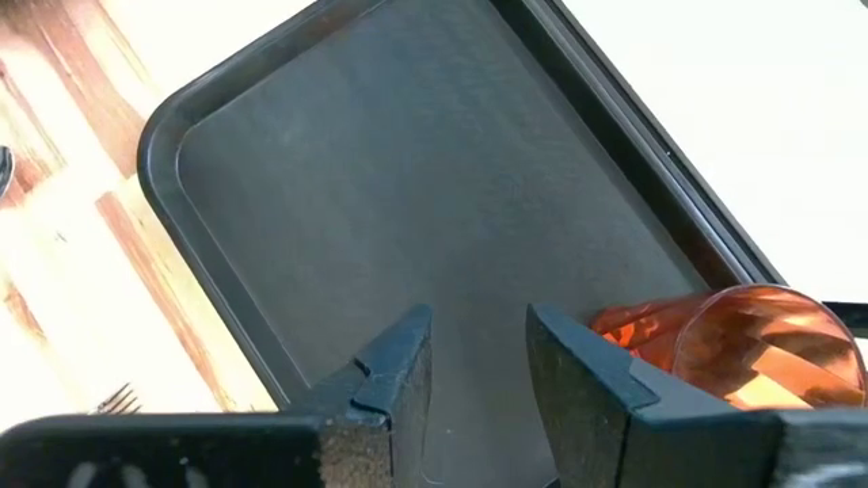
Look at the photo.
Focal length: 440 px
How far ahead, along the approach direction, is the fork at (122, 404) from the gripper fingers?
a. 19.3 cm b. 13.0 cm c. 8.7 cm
a. 19.3 cm
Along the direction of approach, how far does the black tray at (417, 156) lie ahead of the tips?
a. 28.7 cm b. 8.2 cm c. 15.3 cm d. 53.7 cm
a. 28.7 cm
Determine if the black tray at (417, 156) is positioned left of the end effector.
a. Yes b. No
a. Yes
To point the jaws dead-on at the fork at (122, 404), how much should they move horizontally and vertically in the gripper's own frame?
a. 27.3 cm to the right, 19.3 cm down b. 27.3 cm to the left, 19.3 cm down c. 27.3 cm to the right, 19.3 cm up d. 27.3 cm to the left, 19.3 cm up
b. 27.3 cm to the left, 19.3 cm down
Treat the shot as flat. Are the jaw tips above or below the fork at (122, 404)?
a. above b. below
a. above
